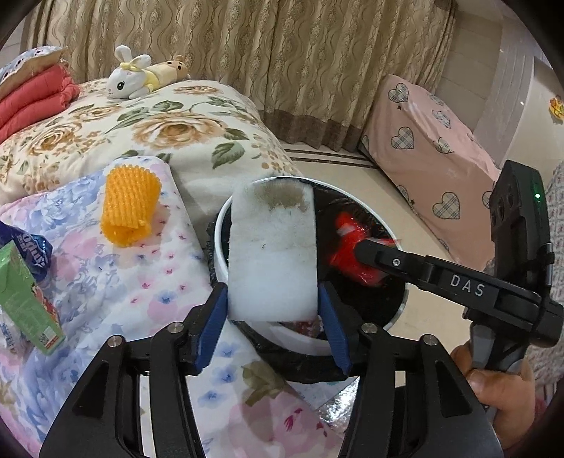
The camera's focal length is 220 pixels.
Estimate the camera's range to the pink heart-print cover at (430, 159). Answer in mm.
1100 mm.
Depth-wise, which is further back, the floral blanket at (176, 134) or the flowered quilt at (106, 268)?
The floral blanket.
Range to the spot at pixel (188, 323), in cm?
7.7 cm.
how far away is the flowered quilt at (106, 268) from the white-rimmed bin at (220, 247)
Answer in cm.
12.5 cm.
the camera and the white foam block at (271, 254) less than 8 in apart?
Yes.
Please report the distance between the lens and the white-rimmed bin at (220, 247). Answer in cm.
16.7 cm.
